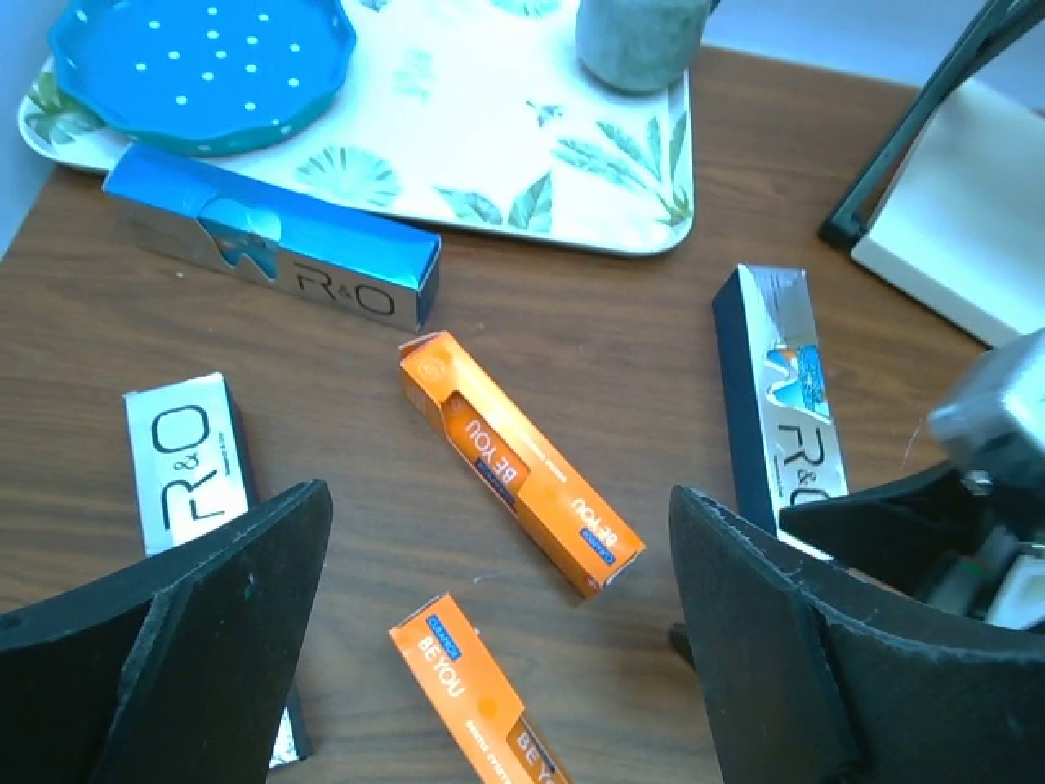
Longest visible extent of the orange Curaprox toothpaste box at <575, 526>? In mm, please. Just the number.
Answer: 164
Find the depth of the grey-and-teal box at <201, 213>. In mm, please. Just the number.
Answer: 353
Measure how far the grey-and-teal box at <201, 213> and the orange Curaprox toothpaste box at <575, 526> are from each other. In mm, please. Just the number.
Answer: 268
